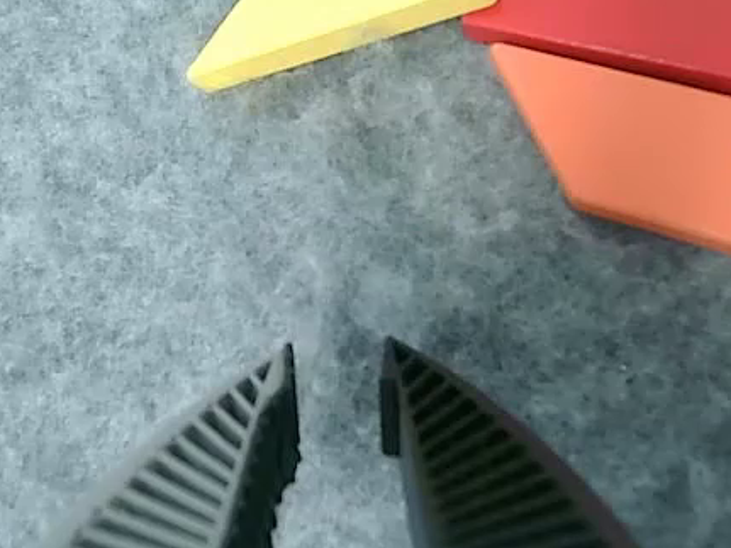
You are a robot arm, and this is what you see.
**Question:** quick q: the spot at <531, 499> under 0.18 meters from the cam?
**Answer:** Yep.

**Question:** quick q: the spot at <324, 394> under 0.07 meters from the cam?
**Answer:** Nope.

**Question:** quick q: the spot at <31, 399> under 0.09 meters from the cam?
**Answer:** Nope.

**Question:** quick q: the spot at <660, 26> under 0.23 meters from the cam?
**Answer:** Yep.

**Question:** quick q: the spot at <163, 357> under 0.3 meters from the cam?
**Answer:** Yep.

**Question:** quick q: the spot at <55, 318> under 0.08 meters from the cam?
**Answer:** Nope.

